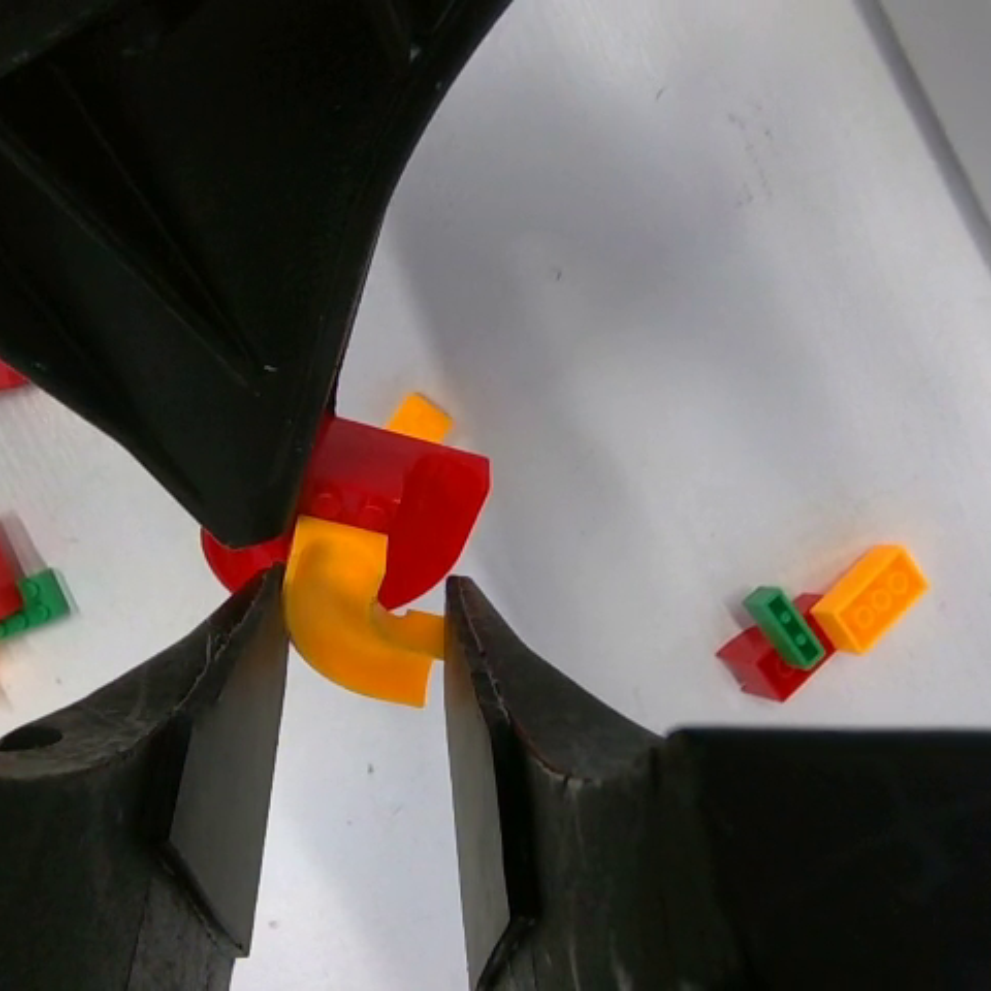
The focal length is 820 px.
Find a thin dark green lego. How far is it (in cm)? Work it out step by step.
Position in the image: (771, 608)
Edges: (757, 589), (812, 666)
Span in the image = √((812 − 757)² + (666 − 589)²) = 95 px
Physical span ≈ 2.7 cm
Distance = focal length × physical span ÷ span in the image = 820 × 2.7 ÷ 95 = 23.3 cm
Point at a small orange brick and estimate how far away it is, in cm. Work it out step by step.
Position in the image: (884, 583)
Edges: (831, 638), (911, 558)
Span in the image = √((911 − 831)² + (638 − 558)²) = 113 px
Physical span ≈ 3.4 cm
Distance = focal length × physical span ÷ span in the image = 820 × 3.4 ÷ 113 = 24.7 cm
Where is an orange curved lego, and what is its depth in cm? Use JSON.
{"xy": [374, 651], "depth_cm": 14.4}
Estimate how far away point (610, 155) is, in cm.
23.5
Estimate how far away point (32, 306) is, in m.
0.101
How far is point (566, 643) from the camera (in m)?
0.259
